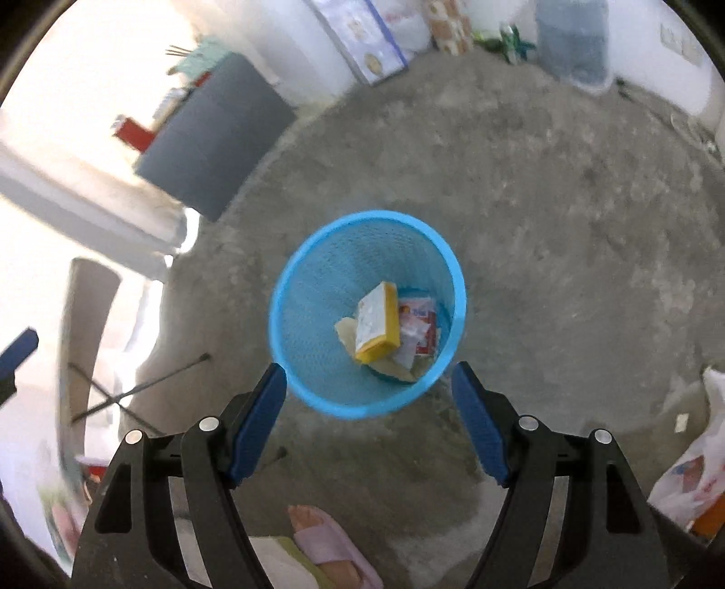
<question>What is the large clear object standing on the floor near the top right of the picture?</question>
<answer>It is a large clear plastic water bottle.</answer>
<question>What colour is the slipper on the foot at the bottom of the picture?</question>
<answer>Pale pink</answer>
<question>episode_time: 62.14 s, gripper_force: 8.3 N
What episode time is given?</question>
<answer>The episode time given is 62.14 s.</answer>
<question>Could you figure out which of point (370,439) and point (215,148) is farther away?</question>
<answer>Point (215,148)</answer>
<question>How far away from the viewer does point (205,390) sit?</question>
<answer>Roughly 67.5 cm</answer>
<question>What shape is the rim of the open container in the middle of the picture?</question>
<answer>Round</answer>
